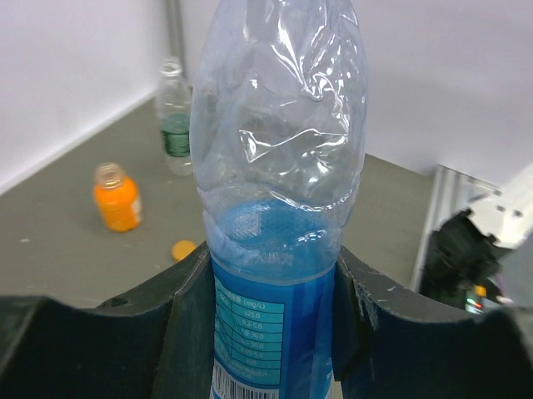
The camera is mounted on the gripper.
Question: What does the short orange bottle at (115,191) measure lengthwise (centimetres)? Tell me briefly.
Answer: About 11.7 centimetres, I think.

